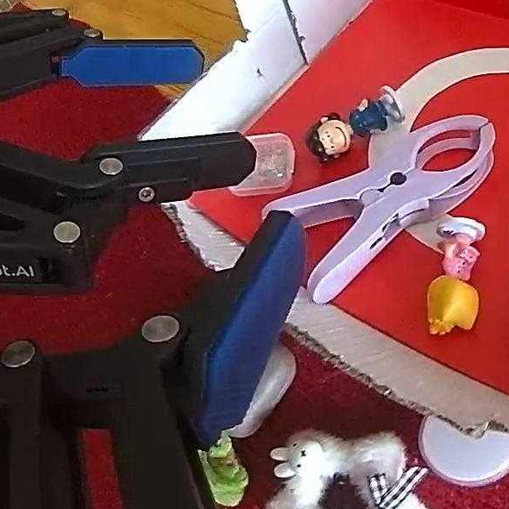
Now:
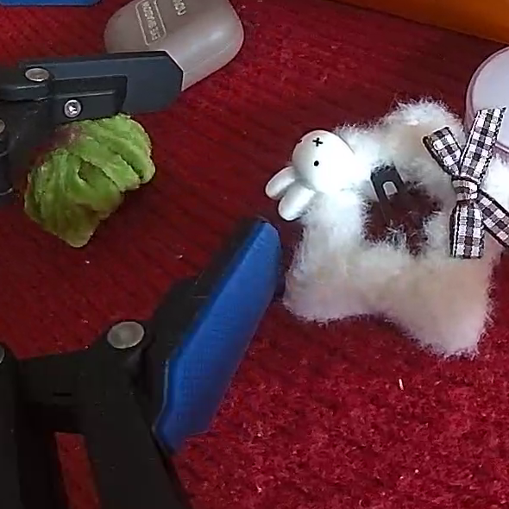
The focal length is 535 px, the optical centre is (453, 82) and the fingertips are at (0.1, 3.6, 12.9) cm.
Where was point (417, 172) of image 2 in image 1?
[359, 486]
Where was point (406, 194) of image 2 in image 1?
[349, 494]
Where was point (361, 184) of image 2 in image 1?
[327, 476]
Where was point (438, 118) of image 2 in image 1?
[388, 456]
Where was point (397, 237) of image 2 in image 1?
out of view
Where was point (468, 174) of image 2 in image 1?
[384, 506]
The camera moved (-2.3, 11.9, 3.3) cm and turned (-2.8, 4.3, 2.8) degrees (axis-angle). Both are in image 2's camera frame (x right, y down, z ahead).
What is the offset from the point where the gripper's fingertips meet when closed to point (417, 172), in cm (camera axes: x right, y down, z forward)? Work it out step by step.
Match in image 1: (359, 486)
Lens distortion: too large to triangulate
Estimated depth: about 12.5 cm
Right of the camera = (x - centre x) * depth / focal length = (417 - 453) * 12.5 / 535 = -0.8 cm
Down from the camera = (y - centre y) * depth / focal length = (172 - 82) * 12.5 / 535 = 2.1 cm
From the fingertips = (right, down, depth) - fingertips = (-0.8, 2.1, 12.5) - (0.1, 3.6, 12.9) = (-0.9, -1.5, -0.4) cm
Between the fingers? maybe
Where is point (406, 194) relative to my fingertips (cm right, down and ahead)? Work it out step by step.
Match in image 1: (349, 494)
Lens distortion: too large to triangulate
Estimated depth: about 12.4 cm
Right of the camera = (x - centre x) * depth / focal length = (406 - 453) * 12.4 / 535 = -1.1 cm
Down from the camera = (y - centre y) * depth / focal length = (194 - 82) * 12.4 / 535 = 2.6 cm
From the fingertips = (right, down, depth) - fingertips = (-1.1, 2.6, 12.4) - (0.1, 3.6, 12.9) = (-1.2, -1.0, -0.5) cm
Between the fingers? maybe
